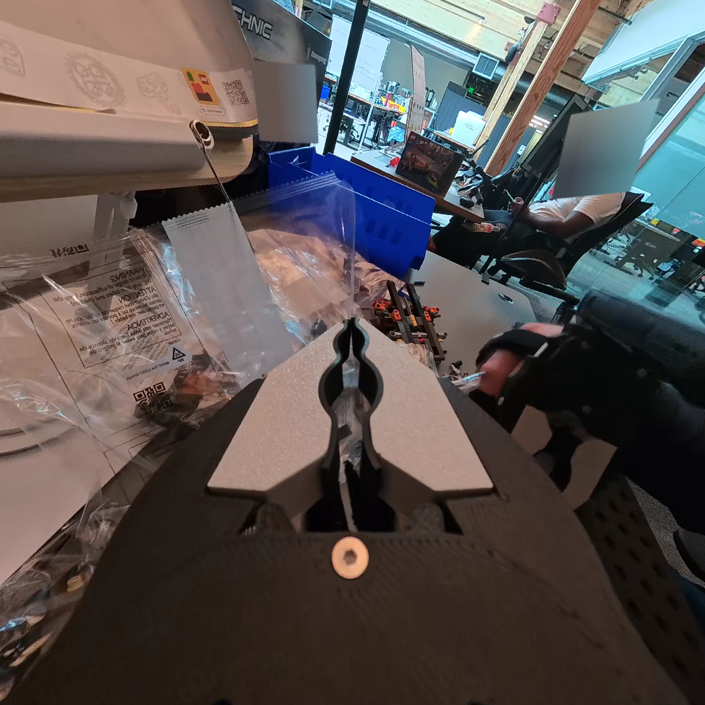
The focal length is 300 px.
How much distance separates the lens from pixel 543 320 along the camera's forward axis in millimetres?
2461

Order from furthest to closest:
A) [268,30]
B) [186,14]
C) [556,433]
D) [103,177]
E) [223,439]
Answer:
1. [268,30]
2. [556,433]
3. [186,14]
4. [103,177]
5. [223,439]

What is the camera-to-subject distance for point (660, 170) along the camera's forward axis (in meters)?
3.269

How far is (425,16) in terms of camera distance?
4.870m

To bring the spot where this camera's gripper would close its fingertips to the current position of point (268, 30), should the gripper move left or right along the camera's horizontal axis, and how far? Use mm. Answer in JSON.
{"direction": "left", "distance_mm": 107}

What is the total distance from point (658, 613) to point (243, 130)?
43.8 cm

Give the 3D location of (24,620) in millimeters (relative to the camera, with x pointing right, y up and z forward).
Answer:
(-144, -118, 130)

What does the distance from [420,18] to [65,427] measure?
7404mm

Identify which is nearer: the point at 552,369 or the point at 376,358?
the point at 376,358

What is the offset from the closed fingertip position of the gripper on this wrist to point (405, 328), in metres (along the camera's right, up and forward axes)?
(0.066, 0.015, 0.215)

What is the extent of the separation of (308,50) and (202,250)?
1.820 feet

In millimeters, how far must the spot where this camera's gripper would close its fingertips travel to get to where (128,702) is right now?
132

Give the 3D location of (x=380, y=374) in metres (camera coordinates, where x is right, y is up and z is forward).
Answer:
(0.009, -0.007, 0.097)

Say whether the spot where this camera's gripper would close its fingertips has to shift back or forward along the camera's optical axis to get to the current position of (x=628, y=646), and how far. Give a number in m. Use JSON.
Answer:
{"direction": "back", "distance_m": 0.108}

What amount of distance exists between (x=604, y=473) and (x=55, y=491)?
0.343 meters

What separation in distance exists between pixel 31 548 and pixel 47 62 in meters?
0.216

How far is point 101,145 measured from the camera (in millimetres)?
117

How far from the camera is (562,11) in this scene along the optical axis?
466.8 centimetres

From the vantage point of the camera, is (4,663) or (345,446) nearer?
(4,663)

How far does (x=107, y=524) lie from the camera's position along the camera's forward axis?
0.166m

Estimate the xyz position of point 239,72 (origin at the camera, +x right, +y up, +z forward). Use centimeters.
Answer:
(-6.8, 16.9, 17.8)

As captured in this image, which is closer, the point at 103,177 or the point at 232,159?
the point at 103,177

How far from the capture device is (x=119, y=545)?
55 mm

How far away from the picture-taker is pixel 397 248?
1.634 ft

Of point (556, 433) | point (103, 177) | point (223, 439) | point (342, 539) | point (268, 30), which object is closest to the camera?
point (342, 539)

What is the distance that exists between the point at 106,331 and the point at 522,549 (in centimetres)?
29.6

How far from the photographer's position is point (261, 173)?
1.665 feet
